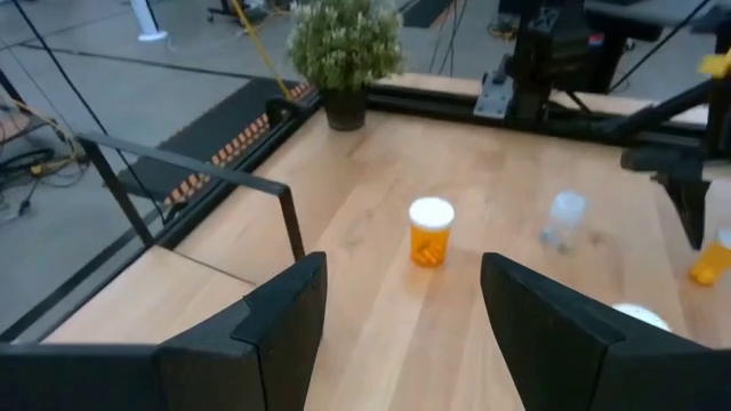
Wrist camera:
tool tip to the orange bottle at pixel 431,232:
26.3 cm
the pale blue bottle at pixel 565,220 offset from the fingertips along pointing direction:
26.5 cm
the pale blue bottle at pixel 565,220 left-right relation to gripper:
Right
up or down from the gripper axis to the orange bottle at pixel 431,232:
Down
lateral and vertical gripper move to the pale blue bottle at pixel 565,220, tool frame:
Right: 19.7 cm and down: 8.8 cm
